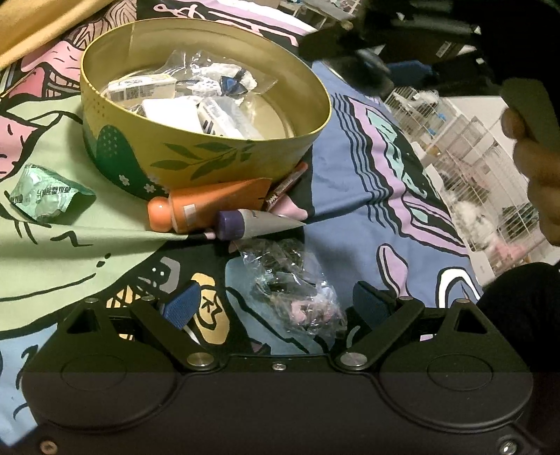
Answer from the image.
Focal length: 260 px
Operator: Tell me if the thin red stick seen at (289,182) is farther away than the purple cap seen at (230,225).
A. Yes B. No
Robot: A. Yes
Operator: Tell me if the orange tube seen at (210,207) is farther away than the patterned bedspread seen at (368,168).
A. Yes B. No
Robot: B. No
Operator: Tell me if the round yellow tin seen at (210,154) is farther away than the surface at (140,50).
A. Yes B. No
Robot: B. No
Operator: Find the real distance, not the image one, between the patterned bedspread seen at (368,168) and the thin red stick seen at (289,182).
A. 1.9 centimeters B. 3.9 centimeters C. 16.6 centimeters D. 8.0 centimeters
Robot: C. 16.6 centimeters
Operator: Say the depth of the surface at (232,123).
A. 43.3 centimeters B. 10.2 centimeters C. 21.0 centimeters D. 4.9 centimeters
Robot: C. 21.0 centimeters
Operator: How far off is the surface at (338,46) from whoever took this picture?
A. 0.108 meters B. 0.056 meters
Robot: A. 0.108 meters
